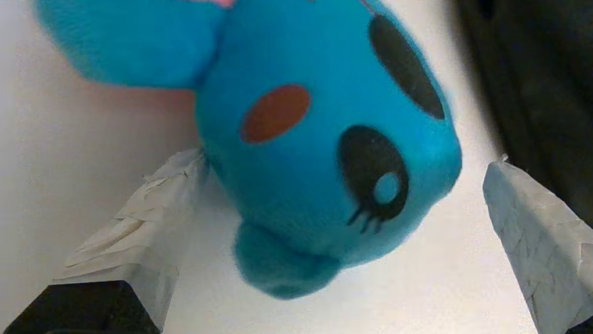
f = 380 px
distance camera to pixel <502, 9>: 29.5 cm
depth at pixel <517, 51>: 28.6 cm
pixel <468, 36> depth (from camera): 31.8 cm
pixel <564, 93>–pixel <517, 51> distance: 4.7 cm
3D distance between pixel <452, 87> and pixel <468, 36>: 5.1 cm
